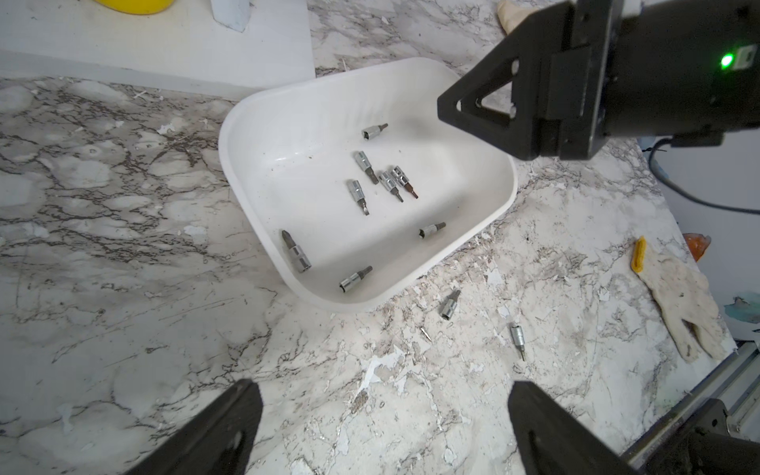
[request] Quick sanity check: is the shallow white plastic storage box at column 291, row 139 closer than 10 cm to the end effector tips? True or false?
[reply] False.
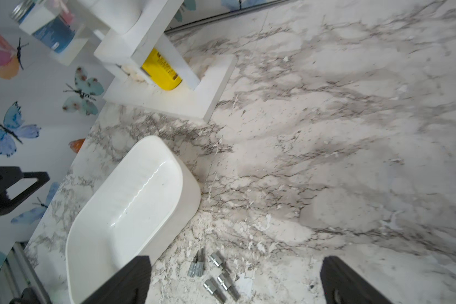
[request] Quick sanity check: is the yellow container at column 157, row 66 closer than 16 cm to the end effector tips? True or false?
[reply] False.
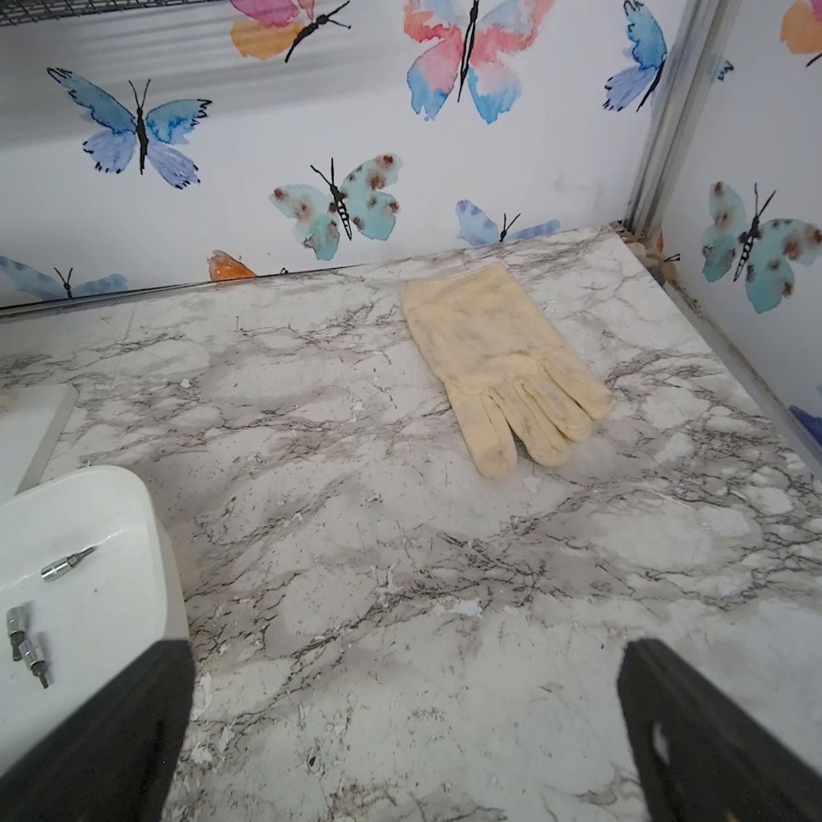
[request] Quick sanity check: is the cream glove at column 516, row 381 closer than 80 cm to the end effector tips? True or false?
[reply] True.
